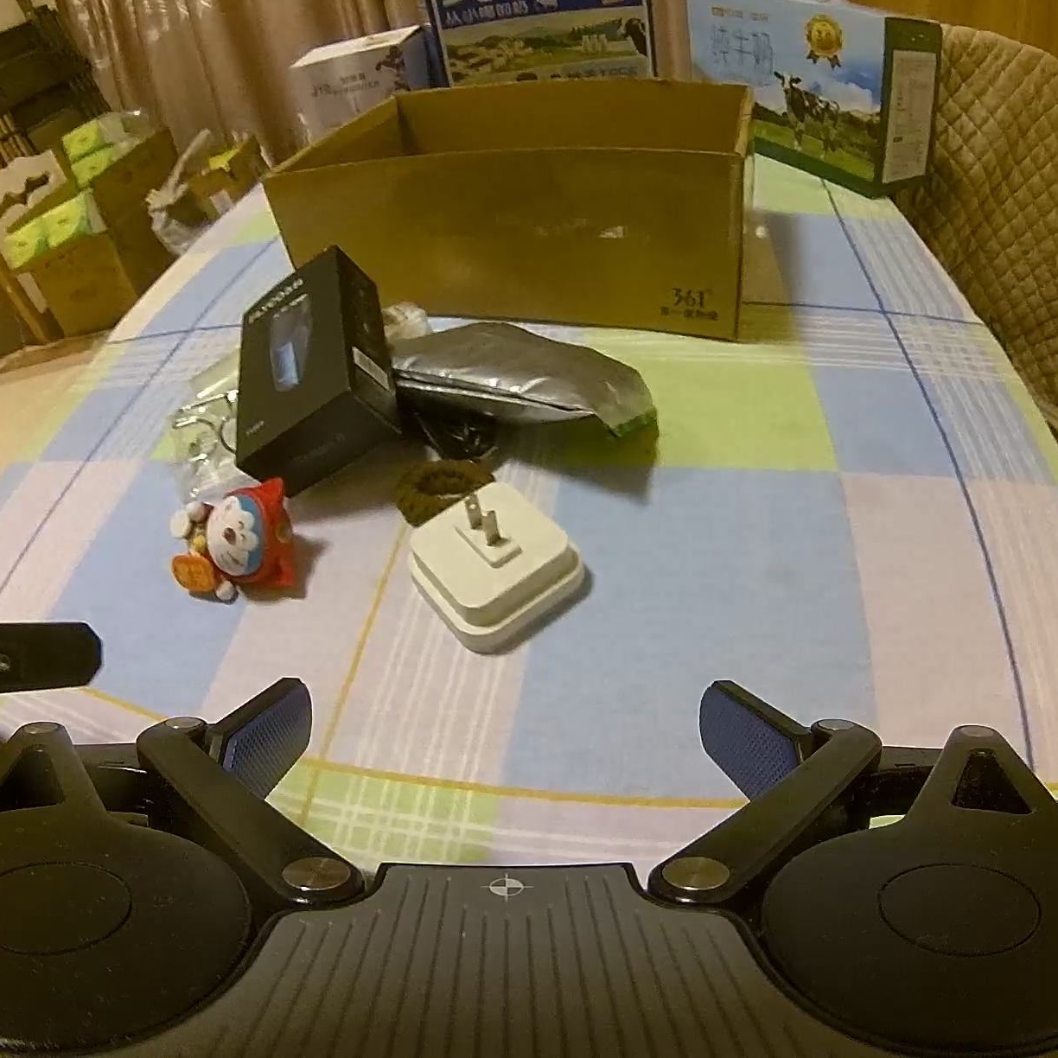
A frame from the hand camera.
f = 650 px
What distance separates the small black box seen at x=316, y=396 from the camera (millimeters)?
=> About 296 millimeters.
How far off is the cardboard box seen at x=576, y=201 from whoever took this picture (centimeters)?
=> Roughly 35 centimeters from the viewpoint.
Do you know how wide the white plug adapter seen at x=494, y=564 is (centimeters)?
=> I'd put it at 6 centimeters.
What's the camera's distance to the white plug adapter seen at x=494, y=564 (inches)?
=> It's 10 inches away.
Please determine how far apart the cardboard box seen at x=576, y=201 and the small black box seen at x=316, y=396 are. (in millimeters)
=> The distance is about 193 millimeters.
